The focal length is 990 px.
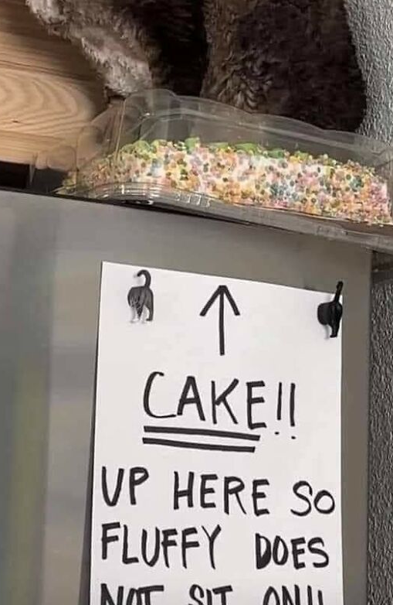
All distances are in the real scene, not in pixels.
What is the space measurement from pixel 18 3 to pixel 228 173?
0.43 metres

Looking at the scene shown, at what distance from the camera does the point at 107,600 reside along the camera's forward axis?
75 cm

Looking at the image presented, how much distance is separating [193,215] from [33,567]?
31 cm

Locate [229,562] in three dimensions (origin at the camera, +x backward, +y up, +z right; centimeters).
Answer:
(-81, -21, 3)

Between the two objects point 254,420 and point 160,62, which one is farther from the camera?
point 160,62

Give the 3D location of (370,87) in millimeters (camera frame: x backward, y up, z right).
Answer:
(-1050, 229, 185)

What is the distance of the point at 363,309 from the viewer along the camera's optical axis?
910mm

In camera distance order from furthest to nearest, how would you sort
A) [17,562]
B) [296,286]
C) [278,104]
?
[278,104]
[296,286]
[17,562]

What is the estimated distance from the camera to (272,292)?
33.9 inches

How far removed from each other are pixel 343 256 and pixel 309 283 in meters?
0.05

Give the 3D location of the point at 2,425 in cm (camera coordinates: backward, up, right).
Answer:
(-72, -9, -14)

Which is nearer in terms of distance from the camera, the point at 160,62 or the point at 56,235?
the point at 56,235

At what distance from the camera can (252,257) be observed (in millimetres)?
858

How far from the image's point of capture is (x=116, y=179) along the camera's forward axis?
0.85 m

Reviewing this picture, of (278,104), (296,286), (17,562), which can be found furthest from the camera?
(278,104)

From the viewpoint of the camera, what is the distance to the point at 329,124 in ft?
3.38

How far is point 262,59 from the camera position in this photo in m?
1.04

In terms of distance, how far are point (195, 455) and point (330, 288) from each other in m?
0.20

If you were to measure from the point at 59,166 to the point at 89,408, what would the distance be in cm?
36

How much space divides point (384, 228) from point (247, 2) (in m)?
0.32

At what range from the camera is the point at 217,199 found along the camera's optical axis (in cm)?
85

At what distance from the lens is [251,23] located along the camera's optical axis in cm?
105

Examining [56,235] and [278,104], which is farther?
[278,104]
